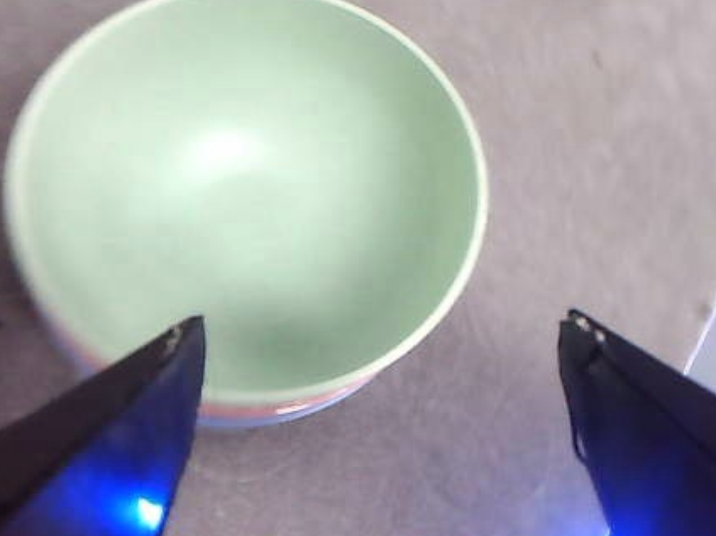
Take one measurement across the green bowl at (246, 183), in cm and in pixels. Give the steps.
Physical size ~ 15.2 cm
Edge pixels: (112, 16), (374, 376)
Size in pixels = sqrt((374 - 112)**2 + (376 - 16)**2) = 445 px
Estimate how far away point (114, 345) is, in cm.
25.9
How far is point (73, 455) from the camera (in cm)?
7.3
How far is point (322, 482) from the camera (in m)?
0.32
